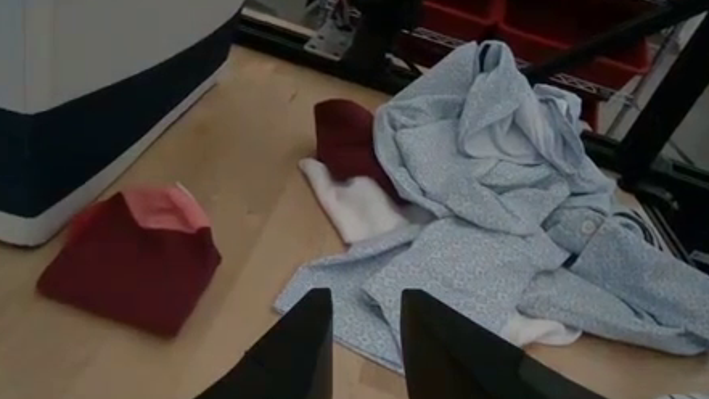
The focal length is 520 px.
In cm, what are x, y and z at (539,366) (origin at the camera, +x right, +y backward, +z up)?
(2.6, -7.3, -2.3)

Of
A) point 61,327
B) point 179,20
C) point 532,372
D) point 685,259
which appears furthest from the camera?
point 685,259

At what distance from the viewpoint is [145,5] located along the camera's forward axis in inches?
11.15

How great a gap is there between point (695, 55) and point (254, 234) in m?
0.53

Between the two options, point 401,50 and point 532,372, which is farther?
point 401,50

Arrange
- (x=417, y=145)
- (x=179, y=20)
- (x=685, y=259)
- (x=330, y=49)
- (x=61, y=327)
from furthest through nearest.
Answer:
(x=330, y=49)
(x=685, y=259)
(x=417, y=145)
(x=179, y=20)
(x=61, y=327)

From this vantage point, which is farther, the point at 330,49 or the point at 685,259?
the point at 330,49

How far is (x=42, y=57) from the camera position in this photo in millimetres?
216

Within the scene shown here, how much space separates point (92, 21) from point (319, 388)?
0.756ft

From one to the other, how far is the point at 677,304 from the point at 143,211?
388 millimetres

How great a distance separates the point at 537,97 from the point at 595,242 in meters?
0.14

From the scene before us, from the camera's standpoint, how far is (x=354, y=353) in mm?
294

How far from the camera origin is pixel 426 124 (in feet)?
1.45

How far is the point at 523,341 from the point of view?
341mm

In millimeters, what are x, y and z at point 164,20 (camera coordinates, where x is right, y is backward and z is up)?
(-117, -319, 111)

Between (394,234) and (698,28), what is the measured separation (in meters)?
0.44

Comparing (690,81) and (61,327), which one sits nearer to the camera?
(61,327)

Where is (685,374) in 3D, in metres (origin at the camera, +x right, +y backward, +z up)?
(0.231, -0.371, -0.122)

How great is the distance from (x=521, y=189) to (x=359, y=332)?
201 mm

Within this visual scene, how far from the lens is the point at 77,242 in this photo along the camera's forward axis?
279 millimetres

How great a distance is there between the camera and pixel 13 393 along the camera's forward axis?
0.21 meters

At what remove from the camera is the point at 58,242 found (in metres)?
0.29

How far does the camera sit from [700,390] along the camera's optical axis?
0.36 metres
